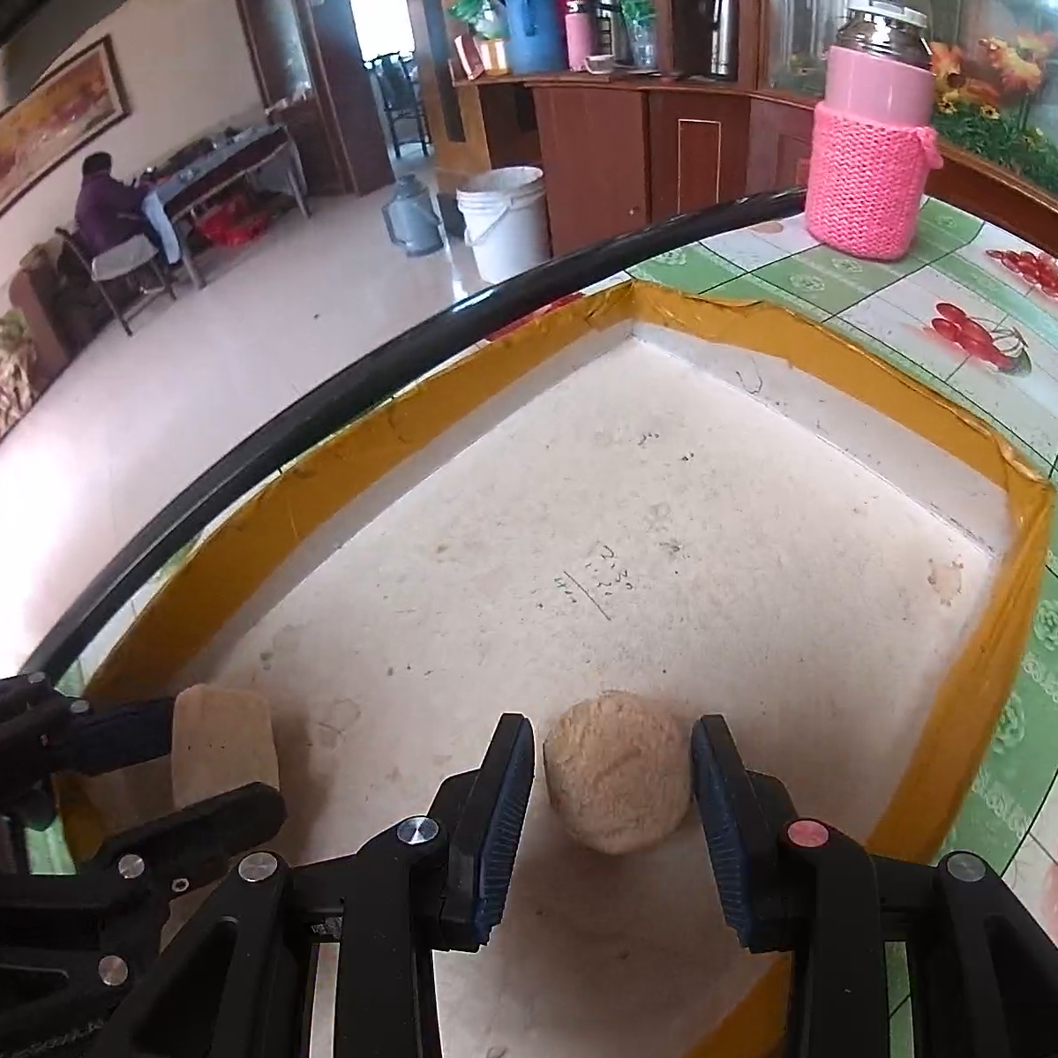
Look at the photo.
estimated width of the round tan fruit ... 0.03 m.
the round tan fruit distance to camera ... 0.10 m.
